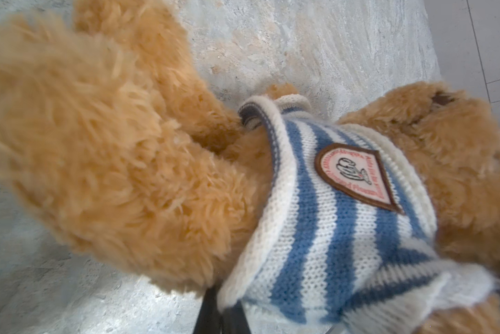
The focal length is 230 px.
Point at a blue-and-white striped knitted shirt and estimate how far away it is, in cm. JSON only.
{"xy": [338, 259], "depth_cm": 8.5}
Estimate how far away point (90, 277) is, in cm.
13.9
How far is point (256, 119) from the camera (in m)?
0.119
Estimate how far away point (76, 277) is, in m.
0.136
